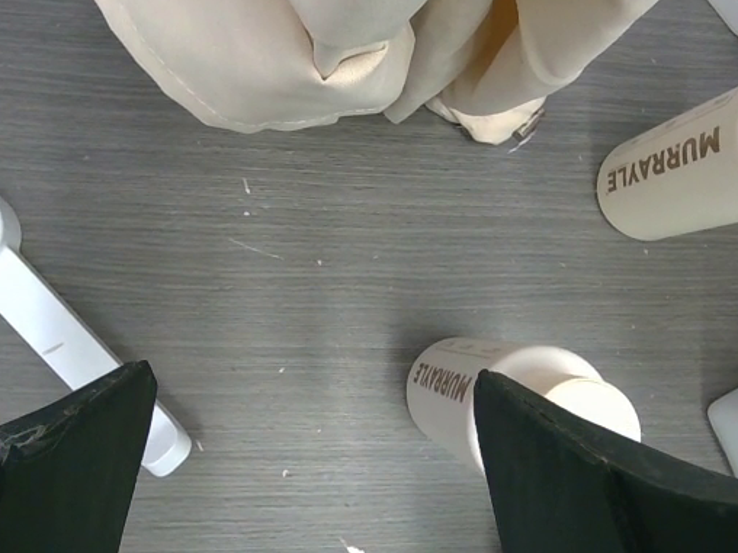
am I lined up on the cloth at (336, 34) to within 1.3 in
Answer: No.
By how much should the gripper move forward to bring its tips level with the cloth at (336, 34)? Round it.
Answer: About 2 cm, forward only.
